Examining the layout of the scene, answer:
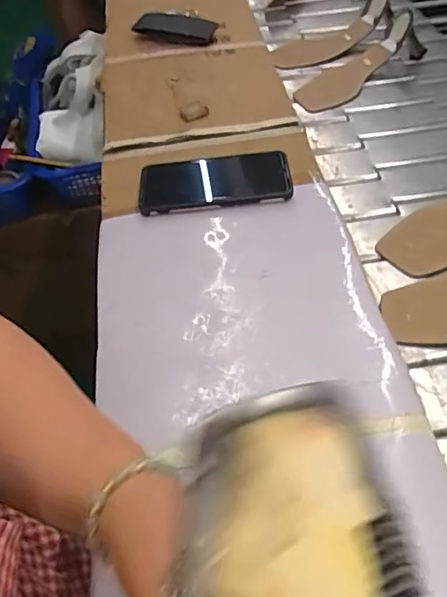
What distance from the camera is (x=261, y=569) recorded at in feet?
0.622

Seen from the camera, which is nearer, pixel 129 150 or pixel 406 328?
pixel 406 328

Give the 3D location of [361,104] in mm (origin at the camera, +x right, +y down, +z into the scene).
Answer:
(194, -273, 764)

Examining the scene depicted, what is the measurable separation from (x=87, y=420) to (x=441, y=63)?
75.7cm

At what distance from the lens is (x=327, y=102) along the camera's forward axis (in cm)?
77.2

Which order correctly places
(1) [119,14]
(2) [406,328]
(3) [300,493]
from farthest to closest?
(1) [119,14] > (2) [406,328] > (3) [300,493]

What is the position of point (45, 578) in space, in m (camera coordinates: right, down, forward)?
(-0.133, 0.206, 0.455)

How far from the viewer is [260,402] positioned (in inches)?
8.26

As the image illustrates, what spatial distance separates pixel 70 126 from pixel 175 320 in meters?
0.550

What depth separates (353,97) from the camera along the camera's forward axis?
766 millimetres

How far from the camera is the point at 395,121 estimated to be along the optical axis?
0.734 meters

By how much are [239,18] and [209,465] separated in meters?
0.834

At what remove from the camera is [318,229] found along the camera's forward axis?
1.888ft

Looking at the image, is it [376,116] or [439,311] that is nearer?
[439,311]

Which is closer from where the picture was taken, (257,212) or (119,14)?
(257,212)

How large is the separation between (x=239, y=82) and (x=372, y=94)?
194 mm

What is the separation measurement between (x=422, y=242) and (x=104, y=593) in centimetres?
42.4

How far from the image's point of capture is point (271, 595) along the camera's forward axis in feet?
0.614

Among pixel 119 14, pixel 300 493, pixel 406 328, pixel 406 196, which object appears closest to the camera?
pixel 300 493

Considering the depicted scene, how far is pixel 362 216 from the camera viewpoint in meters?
0.630

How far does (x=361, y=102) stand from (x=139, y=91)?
313mm

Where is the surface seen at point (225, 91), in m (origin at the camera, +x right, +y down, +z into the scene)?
(0.002, -0.280, 0.732)

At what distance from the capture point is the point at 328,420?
21.1 cm
